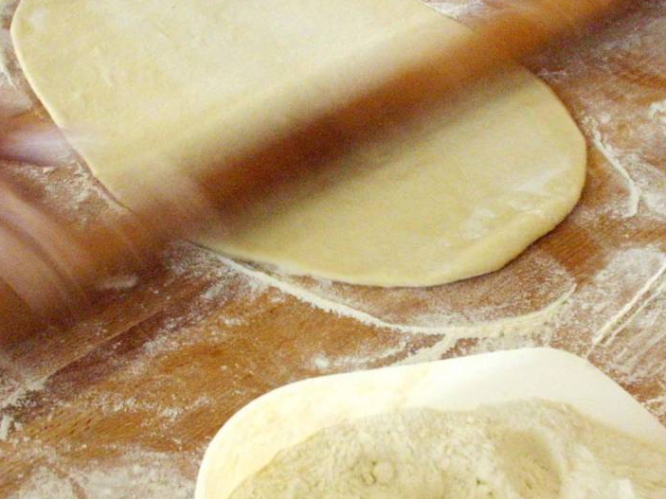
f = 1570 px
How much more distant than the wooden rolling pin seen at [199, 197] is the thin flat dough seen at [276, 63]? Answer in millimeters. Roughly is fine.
182 mm
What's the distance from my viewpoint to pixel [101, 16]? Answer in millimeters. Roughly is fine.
934 mm
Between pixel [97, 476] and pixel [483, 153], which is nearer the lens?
Pixel [97, 476]
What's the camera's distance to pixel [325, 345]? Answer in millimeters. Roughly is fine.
732 mm
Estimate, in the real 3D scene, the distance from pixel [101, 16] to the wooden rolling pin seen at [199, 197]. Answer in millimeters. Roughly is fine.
258 mm
